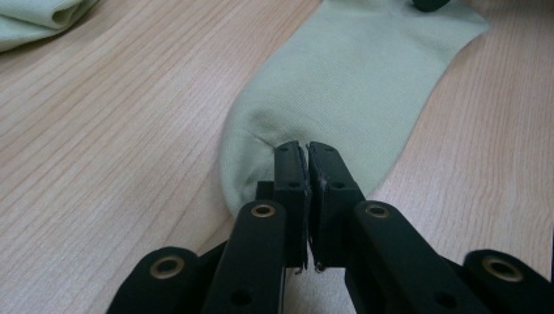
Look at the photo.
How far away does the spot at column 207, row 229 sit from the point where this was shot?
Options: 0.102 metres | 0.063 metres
0.102 metres

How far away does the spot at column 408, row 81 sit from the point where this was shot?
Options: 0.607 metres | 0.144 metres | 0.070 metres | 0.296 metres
0.144 metres

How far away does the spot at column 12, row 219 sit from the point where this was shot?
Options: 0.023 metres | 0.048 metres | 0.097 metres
0.097 metres

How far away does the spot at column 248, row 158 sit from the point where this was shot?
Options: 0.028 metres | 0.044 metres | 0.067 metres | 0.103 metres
0.103 metres

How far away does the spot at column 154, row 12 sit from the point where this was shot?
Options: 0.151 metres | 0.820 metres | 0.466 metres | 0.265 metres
0.151 metres

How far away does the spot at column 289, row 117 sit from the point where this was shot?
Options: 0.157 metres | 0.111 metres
0.111 metres

